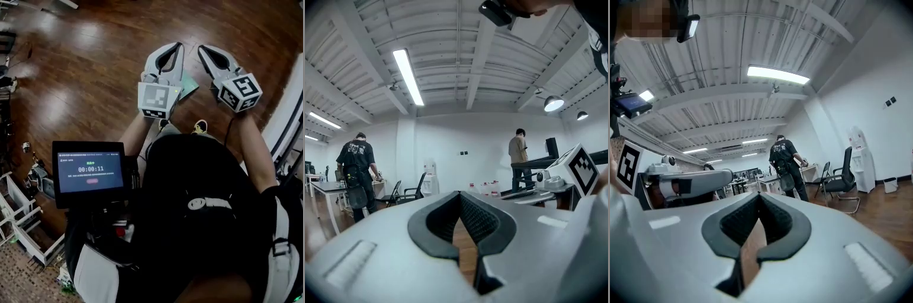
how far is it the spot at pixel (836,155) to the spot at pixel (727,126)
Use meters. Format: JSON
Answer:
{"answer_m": 3.26}
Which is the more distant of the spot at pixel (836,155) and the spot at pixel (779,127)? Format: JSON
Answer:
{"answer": "spot at pixel (779,127)"}
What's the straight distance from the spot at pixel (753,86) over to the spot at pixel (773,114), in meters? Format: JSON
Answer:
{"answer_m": 1.60}
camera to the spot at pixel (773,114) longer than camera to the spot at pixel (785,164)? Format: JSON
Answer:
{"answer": true}
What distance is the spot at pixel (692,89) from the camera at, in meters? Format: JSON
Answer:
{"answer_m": 1.36}
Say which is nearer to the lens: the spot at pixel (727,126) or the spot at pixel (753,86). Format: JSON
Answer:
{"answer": "spot at pixel (753,86)"}
